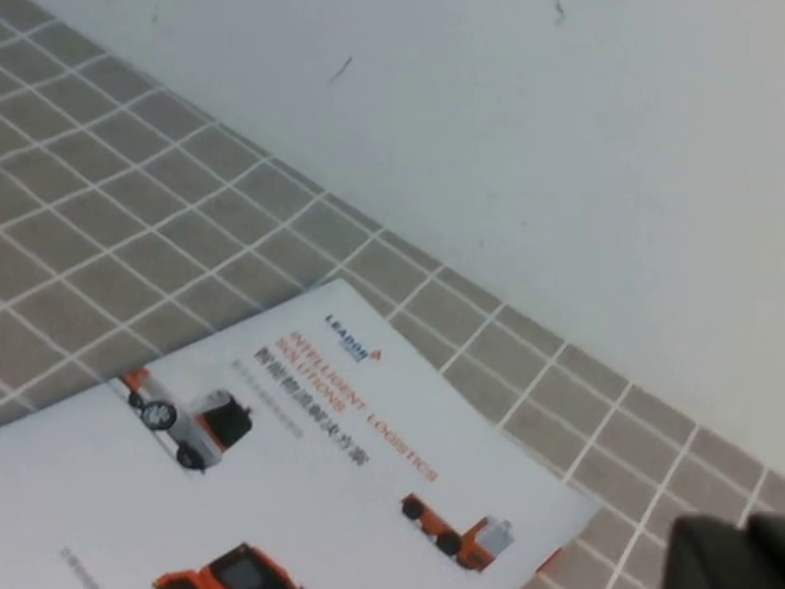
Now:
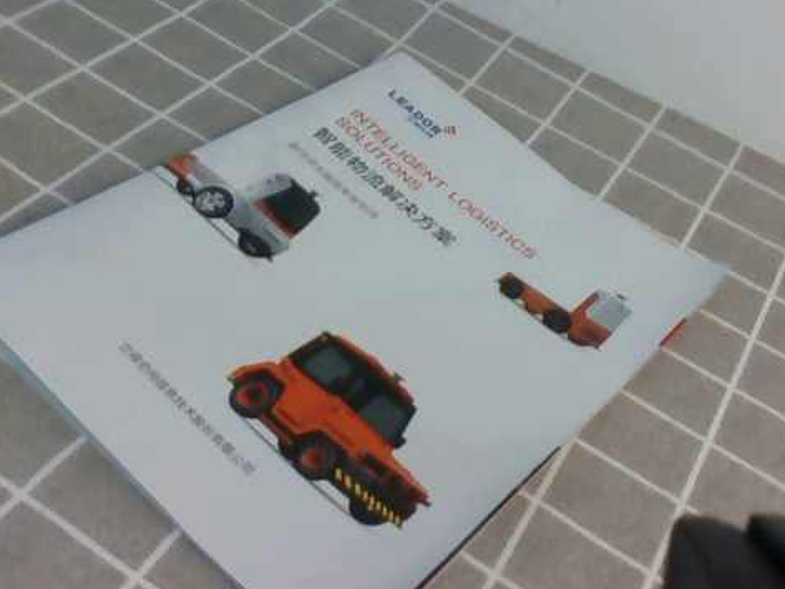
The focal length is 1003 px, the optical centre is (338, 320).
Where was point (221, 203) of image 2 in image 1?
[166, 416]
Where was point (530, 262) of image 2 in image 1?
[431, 485]
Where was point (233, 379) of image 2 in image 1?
[157, 585]
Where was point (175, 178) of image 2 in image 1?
[128, 391]
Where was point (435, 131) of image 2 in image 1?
[362, 356]
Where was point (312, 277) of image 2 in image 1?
[238, 490]
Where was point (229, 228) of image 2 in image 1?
[170, 440]
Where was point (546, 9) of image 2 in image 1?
[470, 248]
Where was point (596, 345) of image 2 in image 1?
[480, 569]
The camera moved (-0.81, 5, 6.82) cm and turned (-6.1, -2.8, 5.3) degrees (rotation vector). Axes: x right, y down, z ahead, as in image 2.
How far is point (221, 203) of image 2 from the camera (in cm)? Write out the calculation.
In image 1: (166, 416)
Lens distortion: small
With the camera's turn undone = (166, 416) rotated by (6.1, 2.8, -5.3) degrees = (221, 322)
Parallax in y = 322 − 203 = 119 px
Pixels from centre = 322 − 320 = 2 px
Depth = (focal length × move down − pixels from centre × move ahead) / parallax = (1003 × 5 − 2 × 6.82) / 119 = (5015 − 13.64) / 119 = 5001.36 / 119 = 42.0 cm
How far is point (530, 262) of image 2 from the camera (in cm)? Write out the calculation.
In image 1: (431, 485)
Lens distortion: small
With the camera's turn undone = (431, 485) rotated by (6.1, 2.8, -5.3) degrees = (489, 366)
Parallax in y = 366 − 262 = 104 px
Pixels from centre = 366 − 320 = 46 px
Depth = (focal length × move down − pixels from centre × move ahead) / parallax = (1003 × 5 − 46 × 6.82) / 104 = (5015 − 313.72) / 104 = 4701.28 / 104 = 45.2 cm
